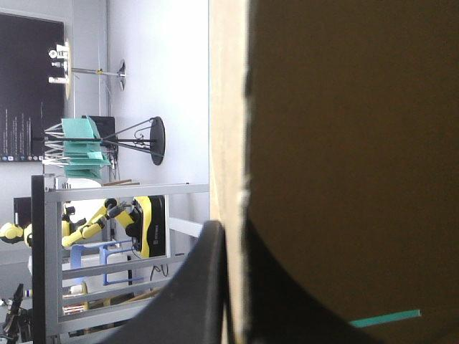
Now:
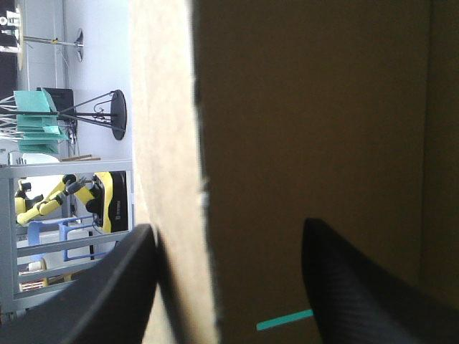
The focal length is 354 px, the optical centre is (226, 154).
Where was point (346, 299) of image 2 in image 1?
on the gripper
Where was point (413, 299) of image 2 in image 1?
on the gripper
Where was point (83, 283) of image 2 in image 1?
on the gripper
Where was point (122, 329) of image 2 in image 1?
on the gripper
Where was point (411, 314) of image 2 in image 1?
on the gripper
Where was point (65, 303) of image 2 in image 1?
on the gripper
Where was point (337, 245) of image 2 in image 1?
on the gripper
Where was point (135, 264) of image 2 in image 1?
on the gripper
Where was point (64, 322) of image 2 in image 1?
on the gripper
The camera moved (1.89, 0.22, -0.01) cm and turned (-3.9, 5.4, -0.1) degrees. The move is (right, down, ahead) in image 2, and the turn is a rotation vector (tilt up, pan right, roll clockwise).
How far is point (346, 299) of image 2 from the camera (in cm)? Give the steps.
Same point in image 1: it moves with the camera, so can't triangulate
Depth: about 7.8 cm
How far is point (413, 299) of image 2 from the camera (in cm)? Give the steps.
Same point in image 1: it moves with the camera, so can't triangulate
Depth: about 7.2 cm
